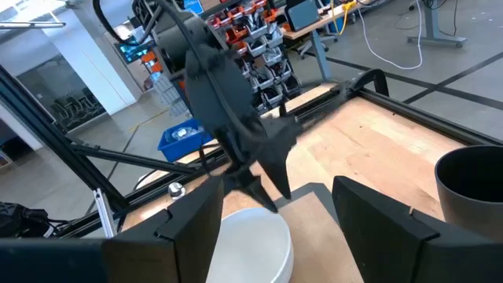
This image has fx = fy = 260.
[request] What is the distance that the fingertips are from the white bowl @ column 252, row 259 (centimeters)? A rough figure will do. Just the number.
[reply] 35
